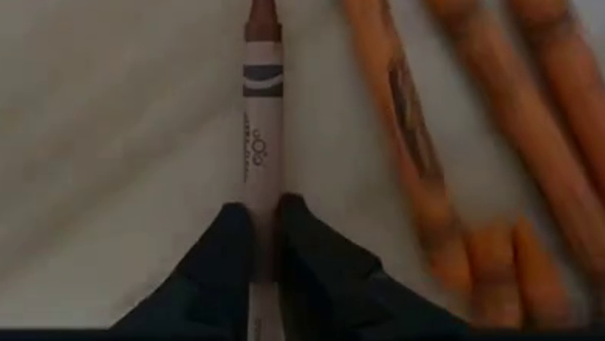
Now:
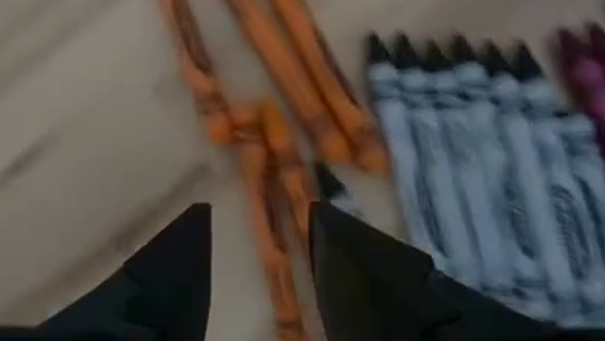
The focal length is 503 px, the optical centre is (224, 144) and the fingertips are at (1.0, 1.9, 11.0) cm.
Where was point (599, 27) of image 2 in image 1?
out of view
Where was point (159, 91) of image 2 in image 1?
[355, 205]
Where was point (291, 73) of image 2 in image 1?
[573, 190]
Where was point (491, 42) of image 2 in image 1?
out of view
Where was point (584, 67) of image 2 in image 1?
out of view
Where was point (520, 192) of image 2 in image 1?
out of view
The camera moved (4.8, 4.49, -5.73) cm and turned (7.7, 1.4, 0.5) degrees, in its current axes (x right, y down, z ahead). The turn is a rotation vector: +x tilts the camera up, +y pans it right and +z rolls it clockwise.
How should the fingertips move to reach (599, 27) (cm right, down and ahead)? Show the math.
In image 1: out of view, so can't triangulate
Depth by eye ≈ 15.7 cm
Right of the camera ≈ 11.9 cm
Down from the camera ≈ -3.7 cm
Offset = (right, down, depth) - fingertips = (11.9, -3.7, 15.7) - (1.0, 1.9, 11.0) = (10.9, -5.6, 4.7) cm
Would closing now pinch that exact spot? no
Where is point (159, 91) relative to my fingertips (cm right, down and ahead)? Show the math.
In image 1: (355, 205)
Lens distortion: small
With the camera's turn undone = (355, 205) rotated by (-7.7, -1.4, -0.5) degrees = (346, 273)
Shift in x = 346 - 159 = 187 px
Pixels from centre = 346 - 224 = 122 px
Depth = (focal length × move right - pixels from centre × move ahead) / shift = (503 × 4.8 - 122 × (-5.73)) / 187 = (2414.4 - (-699.06)) / 187 = 3113.46 / 187 = 16.6 cm
Right of the camera = (x - centre x) × depth / focal length = (159 - 224) × 16.6 / 503 = -2.1 cm
Down from the camera = (y - centre y) × depth / focal length = (91 - 144) × 16.6 / 503 = -1.7 cm
Offset = (right, down, depth) - fingertips = (-2.1, -1.7, 16.6) - (1.0, 1.9, 11.0) = (-3.1, -3.6, 5.6) cm
Would closing now pinch that exact spot? no
